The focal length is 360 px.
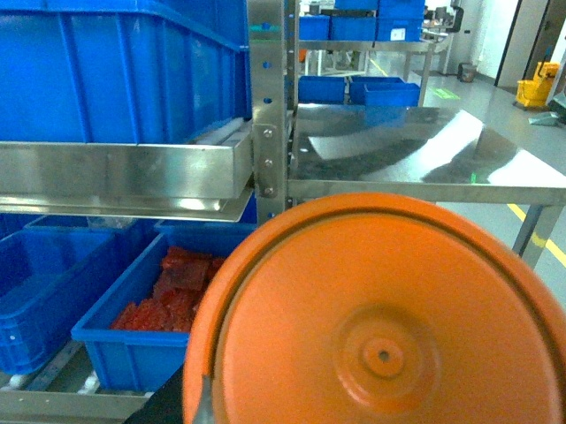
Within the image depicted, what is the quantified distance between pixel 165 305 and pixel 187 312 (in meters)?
0.063

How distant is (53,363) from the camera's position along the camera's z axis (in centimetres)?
81.8

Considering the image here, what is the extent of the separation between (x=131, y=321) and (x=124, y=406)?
178mm

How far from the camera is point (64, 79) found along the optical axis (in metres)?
0.421

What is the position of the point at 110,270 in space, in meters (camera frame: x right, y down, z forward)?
(-0.557, 0.159, 1.111)

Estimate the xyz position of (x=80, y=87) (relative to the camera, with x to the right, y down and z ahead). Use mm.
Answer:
(-250, -158, 423)

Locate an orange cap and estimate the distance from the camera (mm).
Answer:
(379, 326), 142 mm

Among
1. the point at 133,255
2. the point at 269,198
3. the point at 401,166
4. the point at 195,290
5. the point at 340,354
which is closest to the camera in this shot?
the point at 340,354

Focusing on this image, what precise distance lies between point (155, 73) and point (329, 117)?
718mm

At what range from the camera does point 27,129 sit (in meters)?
0.449

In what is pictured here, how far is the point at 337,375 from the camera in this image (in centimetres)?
13.6

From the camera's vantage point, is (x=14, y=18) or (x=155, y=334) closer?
(x=14, y=18)

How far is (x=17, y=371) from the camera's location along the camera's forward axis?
31.48 inches

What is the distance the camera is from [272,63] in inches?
20.14

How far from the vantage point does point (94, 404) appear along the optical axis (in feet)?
2.468

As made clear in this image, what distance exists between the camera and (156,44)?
422 millimetres

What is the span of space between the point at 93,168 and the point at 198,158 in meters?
0.136

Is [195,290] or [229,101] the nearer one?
[229,101]
